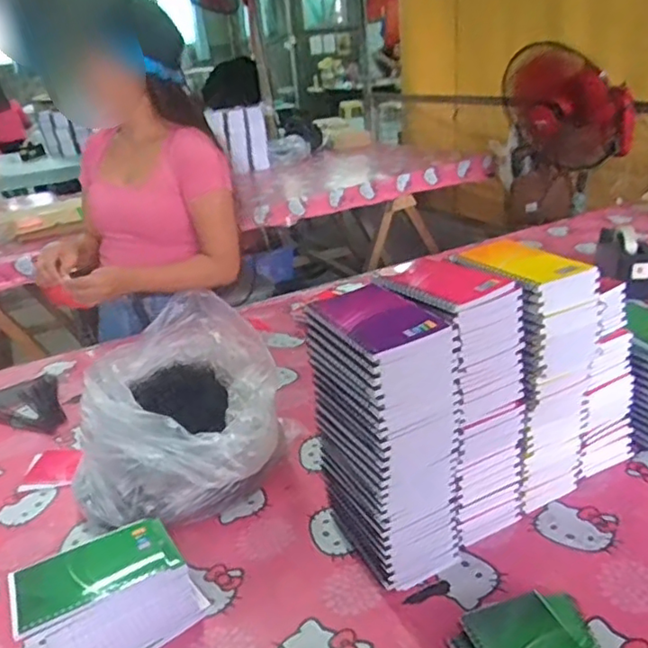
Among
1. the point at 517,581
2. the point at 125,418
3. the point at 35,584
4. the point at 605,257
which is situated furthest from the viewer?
the point at 605,257

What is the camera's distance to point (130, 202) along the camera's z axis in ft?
4.600

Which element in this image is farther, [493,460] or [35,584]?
[493,460]

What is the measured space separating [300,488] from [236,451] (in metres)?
0.176

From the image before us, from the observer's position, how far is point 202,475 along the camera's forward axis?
24.99 inches

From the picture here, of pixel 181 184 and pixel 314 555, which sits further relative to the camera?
pixel 181 184

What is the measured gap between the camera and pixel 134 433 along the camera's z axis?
0.693 meters

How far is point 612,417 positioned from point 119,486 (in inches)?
24.11

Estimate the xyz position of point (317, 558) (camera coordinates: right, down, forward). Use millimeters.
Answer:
(-8, 264, 691)

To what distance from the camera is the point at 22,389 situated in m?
1.125

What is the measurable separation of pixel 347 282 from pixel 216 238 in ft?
1.062

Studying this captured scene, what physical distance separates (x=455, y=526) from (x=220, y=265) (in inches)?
36.05

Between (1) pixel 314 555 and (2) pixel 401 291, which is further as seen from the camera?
(1) pixel 314 555

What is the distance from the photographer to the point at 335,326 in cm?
56.1

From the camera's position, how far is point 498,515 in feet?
2.291

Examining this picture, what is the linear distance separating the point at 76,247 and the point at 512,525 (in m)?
1.062

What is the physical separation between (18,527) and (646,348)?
831 millimetres

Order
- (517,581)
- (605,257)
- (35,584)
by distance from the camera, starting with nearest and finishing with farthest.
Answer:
1. (35,584)
2. (517,581)
3. (605,257)

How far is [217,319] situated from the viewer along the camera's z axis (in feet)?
2.746

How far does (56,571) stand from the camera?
23.07 inches

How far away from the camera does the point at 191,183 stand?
52.20 inches

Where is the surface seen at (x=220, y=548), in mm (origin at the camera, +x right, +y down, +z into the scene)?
(-121, 263, 718)

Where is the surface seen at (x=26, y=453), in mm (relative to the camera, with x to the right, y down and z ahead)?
(-455, 198, 938)
